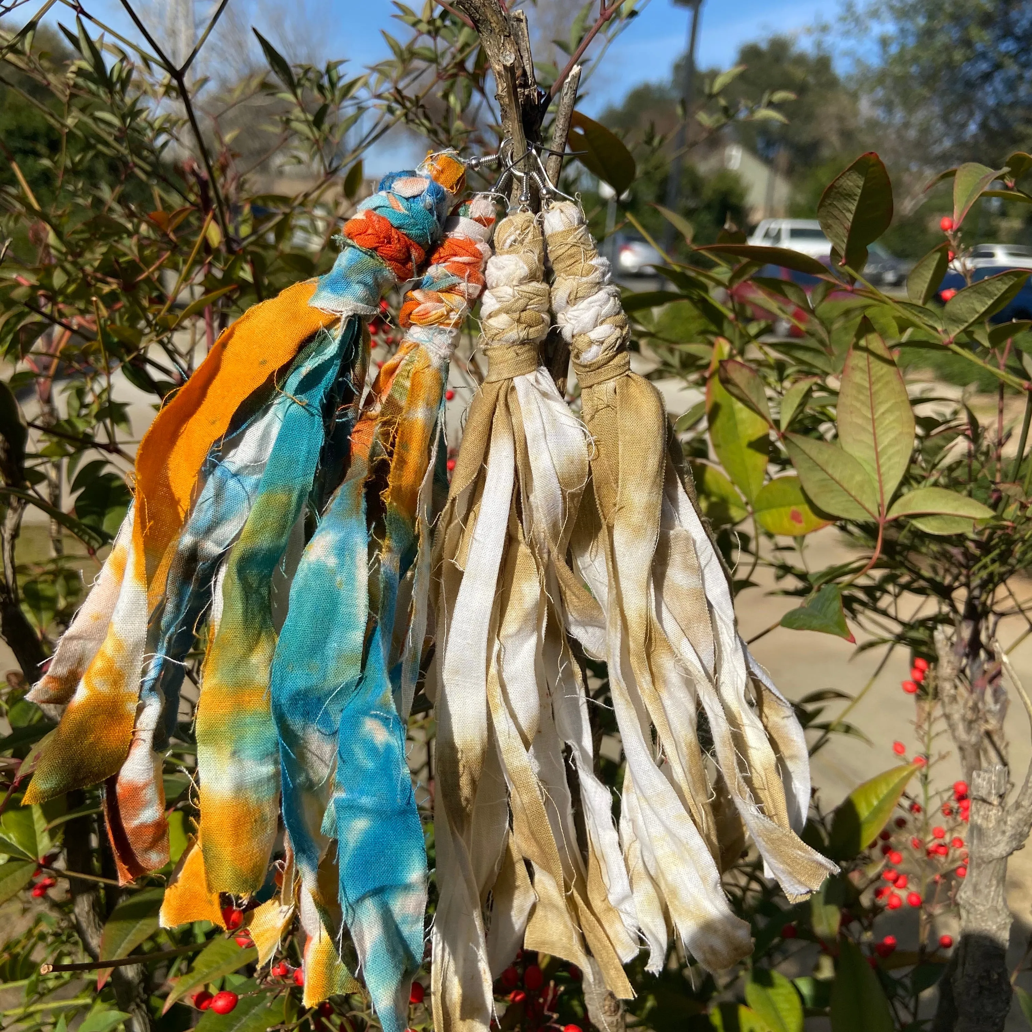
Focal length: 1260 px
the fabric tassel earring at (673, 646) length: 144 mm
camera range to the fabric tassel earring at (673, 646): 235 mm
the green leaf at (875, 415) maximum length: 38 mm
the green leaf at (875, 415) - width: 17 mm
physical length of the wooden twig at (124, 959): 34 mm
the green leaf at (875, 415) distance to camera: 280 mm
